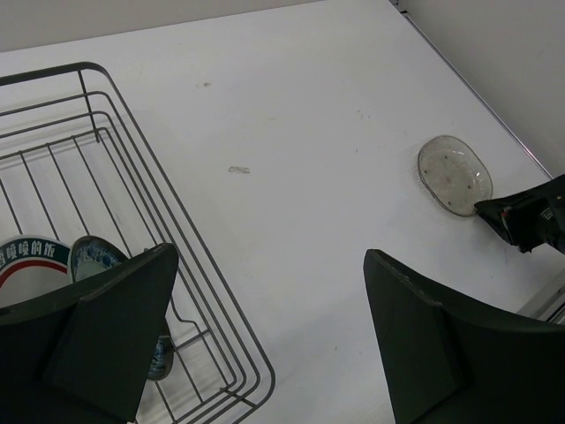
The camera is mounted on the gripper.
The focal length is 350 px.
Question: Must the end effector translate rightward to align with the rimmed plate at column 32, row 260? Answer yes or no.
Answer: No

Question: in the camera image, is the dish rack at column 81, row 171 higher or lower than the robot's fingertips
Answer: Higher

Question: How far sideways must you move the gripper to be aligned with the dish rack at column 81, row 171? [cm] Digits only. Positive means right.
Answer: -25.7

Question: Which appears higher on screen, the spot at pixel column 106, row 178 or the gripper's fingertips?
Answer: The spot at pixel column 106, row 178

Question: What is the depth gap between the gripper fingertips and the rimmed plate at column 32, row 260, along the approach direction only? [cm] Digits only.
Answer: 7.5

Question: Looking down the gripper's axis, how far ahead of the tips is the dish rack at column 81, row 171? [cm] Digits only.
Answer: 24.3

